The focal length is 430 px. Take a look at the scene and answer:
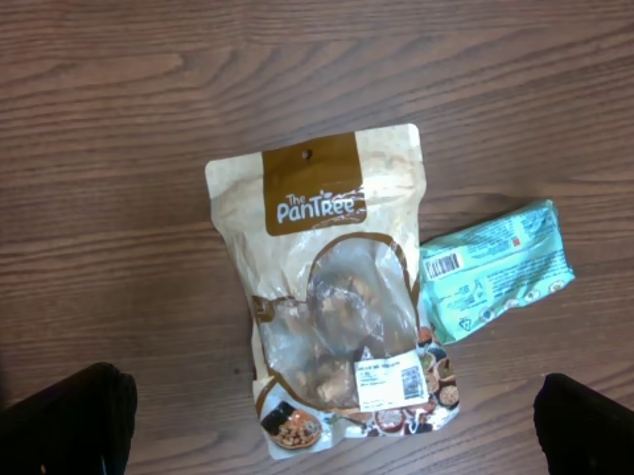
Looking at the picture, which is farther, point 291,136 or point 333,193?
point 291,136

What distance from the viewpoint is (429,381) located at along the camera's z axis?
30.3 cm

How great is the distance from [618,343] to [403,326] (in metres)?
0.20

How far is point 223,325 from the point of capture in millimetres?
327

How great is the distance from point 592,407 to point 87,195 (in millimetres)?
327

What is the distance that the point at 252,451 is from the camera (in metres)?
0.34

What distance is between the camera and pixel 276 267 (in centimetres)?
29.4

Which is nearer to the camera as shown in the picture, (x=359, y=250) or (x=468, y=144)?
(x=359, y=250)

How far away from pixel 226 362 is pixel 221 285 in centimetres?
5.9

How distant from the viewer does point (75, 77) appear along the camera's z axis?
30.9 cm

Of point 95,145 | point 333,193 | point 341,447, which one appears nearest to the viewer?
point 333,193

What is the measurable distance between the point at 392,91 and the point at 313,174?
9.5 cm

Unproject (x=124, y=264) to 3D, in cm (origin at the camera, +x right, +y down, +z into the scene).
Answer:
(-14.1, 2.0, 31.9)

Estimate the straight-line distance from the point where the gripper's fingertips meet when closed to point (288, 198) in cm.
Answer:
20.9

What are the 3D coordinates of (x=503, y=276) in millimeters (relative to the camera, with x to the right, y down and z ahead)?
(140, 29, 315)

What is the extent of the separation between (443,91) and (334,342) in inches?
8.13

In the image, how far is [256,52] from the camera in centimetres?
31.6

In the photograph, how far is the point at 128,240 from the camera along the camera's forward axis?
318 millimetres

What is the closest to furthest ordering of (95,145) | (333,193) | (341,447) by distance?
(333,193) < (95,145) < (341,447)

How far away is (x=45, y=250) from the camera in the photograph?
0.32 m

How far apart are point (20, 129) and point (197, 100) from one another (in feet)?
0.41

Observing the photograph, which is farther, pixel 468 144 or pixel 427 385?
pixel 468 144

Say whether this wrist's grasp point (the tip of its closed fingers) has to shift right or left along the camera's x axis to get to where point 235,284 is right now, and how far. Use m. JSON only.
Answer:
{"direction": "left", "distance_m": 0.064}

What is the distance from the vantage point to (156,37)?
31.1 centimetres

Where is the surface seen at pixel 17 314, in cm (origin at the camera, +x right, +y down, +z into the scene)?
(-21.6, 5.6, 31.6)

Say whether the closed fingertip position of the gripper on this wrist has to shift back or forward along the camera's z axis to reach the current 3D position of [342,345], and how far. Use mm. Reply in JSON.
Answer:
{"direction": "forward", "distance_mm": 207}

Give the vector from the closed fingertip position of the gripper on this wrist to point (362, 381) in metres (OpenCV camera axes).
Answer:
(0.029, 0.067, 0.203)
